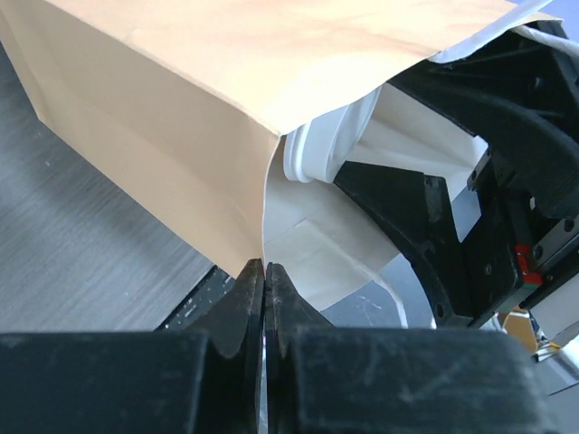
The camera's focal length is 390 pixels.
Which has the larger depth value, pixel (x=213, y=286) or pixel (x=375, y=387)? -> Pixel (x=213, y=286).
Which has the larger depth value, pixel (x=528, y=130) or pixel (x=123, y=215)? -> Pixel (x=123, y=215).
Which has the larger depth value, pixel (x=47, y=134) or pixel (x=210, y=124)? -> Pixel (x=47, y=134).
the depth at pixel (x=14, y=87)? -> 28.5 cm.
